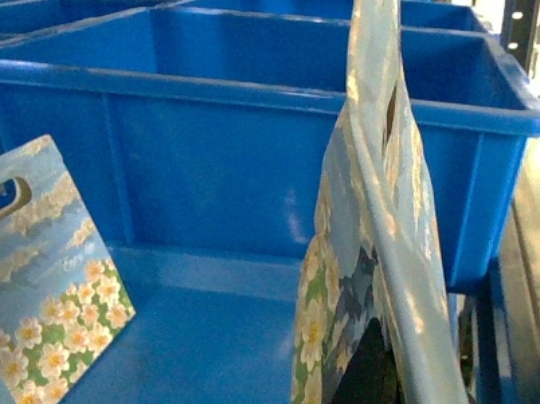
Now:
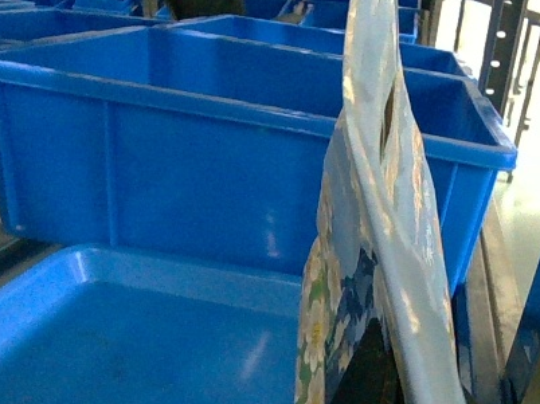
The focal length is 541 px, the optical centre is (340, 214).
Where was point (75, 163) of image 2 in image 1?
[81, 160]
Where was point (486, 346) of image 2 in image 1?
[524, 326]
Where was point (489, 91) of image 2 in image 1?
[512, 46]
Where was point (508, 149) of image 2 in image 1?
[538, 113]
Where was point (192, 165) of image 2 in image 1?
[201, 154]
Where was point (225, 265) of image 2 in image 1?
[244, 255]
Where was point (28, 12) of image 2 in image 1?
[31, 3]
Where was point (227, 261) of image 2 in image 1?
[246, 250]
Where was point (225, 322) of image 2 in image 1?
[248, 315]
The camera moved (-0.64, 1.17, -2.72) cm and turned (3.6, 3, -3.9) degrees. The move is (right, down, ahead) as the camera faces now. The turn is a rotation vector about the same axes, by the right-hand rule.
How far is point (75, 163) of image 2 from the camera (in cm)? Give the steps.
Same point in image 1: (81, 160)
Lens distortion: small
With the camera's turn undone = (81, 160) rotated by (-3.6, -3, 3.9) degrees = (50, 174)
Shift in x = 50 - 75 = -25 px
Pixels from centre = 50 - 340 = -290 px
Depth = (focal length * move right - pixels from centre * move ahead) / shift = (541 * (-0.64) - (-290) * (-2.72)) / (-25) = (-346.24 - 788.8) / (-25) = -1135.04 / (-25) = 45.4 cm
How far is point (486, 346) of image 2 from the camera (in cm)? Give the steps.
Same point in image 1: (524, 326)
Lens distortion: small
With the camera's turn undone = (524, 326) rotated by (-3.6, -3, 3.9) degrees = (486, 371)
Shift in y = 371 - 346 = 25 px
Pixels from centre = 371 - 214 = 157 px
Depth = (focal length * move down - pixels from centre * move ahead) / shift = (541 * 1.17 - 157 * (-2.72)) / 25 = (632.97 - (-427.04)) / 25 = 1060.01 / 25 = 42.4 cm
